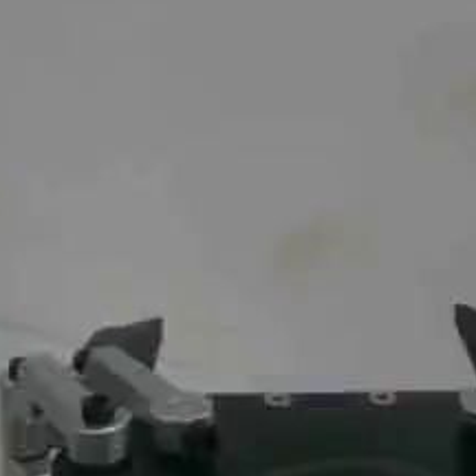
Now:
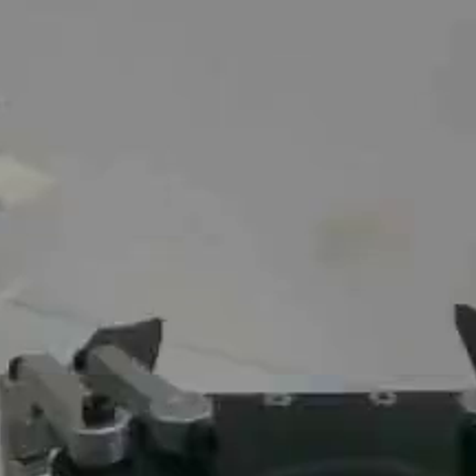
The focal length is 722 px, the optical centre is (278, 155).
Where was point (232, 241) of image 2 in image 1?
[190, 251]
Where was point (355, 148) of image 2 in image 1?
[312, 157]
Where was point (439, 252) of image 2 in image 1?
[397, 259]
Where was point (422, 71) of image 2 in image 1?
[377, 79]
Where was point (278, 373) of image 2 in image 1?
[238, 383]
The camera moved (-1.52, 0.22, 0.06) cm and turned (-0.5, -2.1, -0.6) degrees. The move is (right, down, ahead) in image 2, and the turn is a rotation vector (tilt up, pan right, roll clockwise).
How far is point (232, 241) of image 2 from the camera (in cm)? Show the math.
Match in image 1: (190, 251)
Lens distortion: small
Corrected for the turn = (190, 251) rotated by (0.5, 2.1, 0.6) degrees = (216, 243)
Shift in x = 216 - 232 = -16 px
Pixels from centre = 216 - 278 = -62 px
Depth = (focal length × move right - pixels from centre × move ahead) / shift = (722 × (-1.52) - (-62) × 0.06) / (-16) = (-1097.44 - (-3.72)) / (-16) = -1093.72 / (-16) = 68.4 cm
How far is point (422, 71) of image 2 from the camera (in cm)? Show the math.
Match in image 1: (377, 79)
Lens distortion: small
Corrected for the turn = (377, 79) rotated by (0.5, 2.1, 0.6) degrees = (405, 73)
Shift in x = 405 - 422 = -17 px
Pixels from centre = 405 - 278 = 127 px
Depth = (focal length × move right - pixels from centre × move ahead) / shift = (722 × (-1.52) - 127 × 0.06) / (-17) = (-1097.44 - 7.62) / (-17) = -1105.06 / (-17) = 65.0 cm
